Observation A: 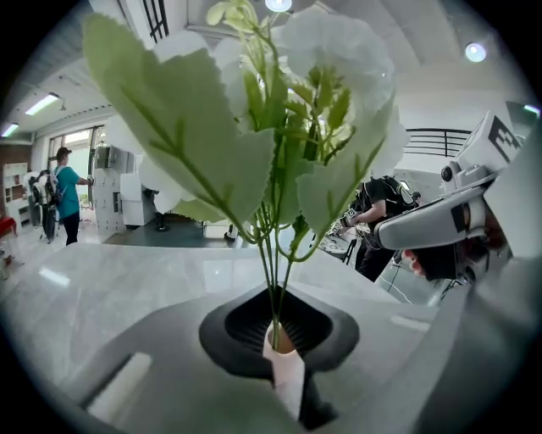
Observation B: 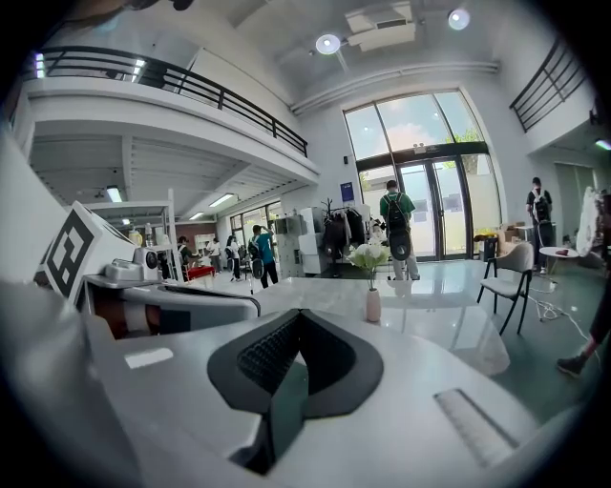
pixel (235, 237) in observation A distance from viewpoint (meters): 2.278
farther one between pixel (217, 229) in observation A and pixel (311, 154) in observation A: pixel (217, 229) in observation A
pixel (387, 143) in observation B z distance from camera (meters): 2.889
